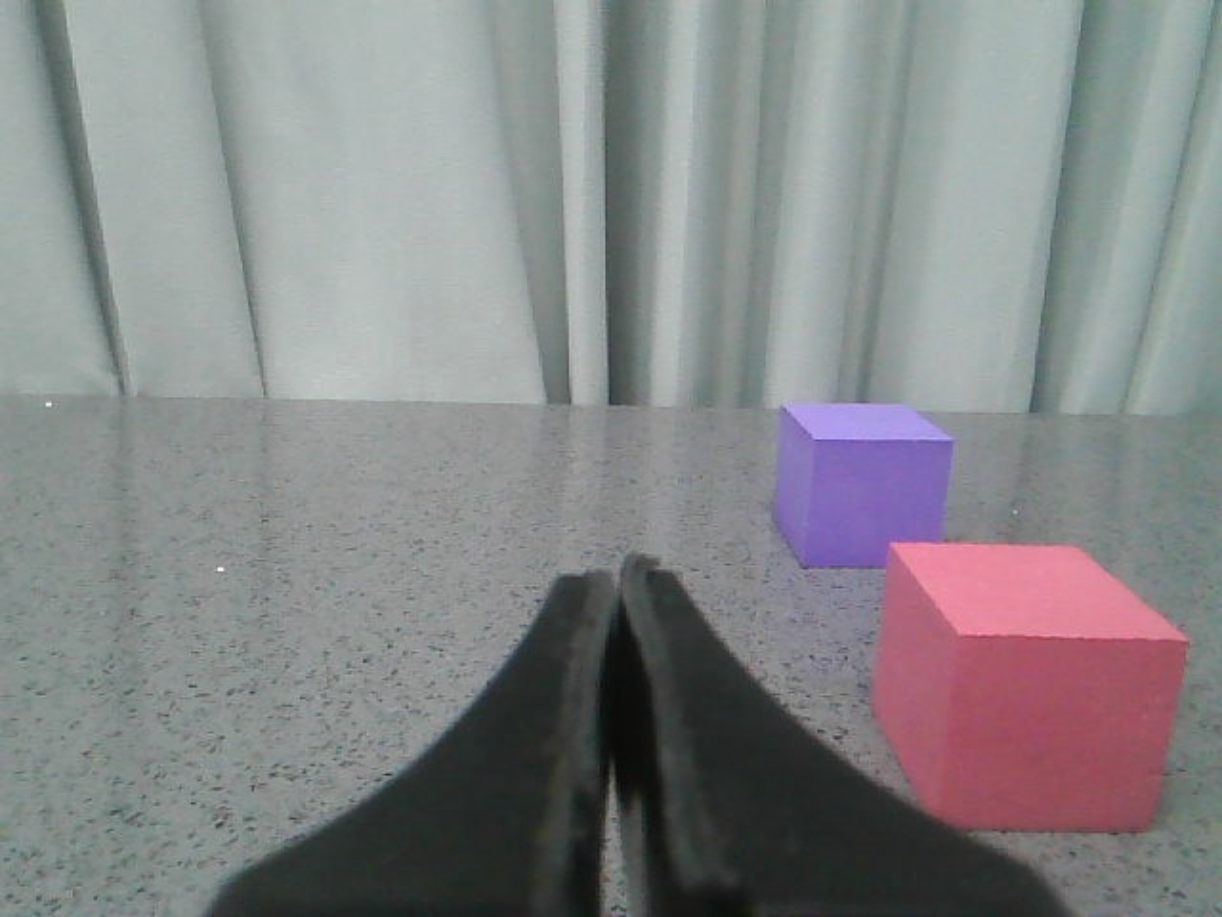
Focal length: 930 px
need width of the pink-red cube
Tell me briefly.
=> Roughly 8.7 cm.
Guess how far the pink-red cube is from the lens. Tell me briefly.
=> 24.2 cm.
